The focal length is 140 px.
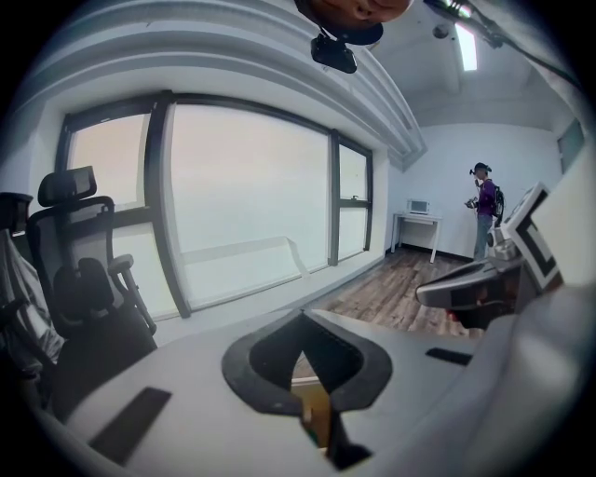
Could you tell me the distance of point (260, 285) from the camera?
4.188ft

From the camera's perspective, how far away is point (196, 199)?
2.858 ft

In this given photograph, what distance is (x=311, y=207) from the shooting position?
1500 millimetres

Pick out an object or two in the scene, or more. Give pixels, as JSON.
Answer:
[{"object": "bin", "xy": [317, 413]}, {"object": "person", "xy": [484, 194]}]

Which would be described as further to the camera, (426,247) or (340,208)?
(426,247)

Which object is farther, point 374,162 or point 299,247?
point 374,162

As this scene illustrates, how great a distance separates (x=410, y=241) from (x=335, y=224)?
2003mm

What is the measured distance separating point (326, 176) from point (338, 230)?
0.67 meters

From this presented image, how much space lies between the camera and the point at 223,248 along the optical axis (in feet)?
3.42

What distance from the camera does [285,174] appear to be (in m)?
1.25

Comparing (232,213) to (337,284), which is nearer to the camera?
(232,213)

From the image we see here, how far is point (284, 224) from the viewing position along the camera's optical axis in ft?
4.39

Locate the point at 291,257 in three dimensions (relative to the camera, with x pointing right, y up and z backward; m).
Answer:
(-0.081, -0.199, -1.452)

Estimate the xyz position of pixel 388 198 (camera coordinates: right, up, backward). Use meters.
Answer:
(1.407, 0.629, -1.955)

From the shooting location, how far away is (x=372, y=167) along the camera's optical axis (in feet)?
6.48

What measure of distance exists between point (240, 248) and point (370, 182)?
210.2 centimetres

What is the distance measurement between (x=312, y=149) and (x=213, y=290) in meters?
1.69

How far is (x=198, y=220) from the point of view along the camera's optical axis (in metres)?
0.90
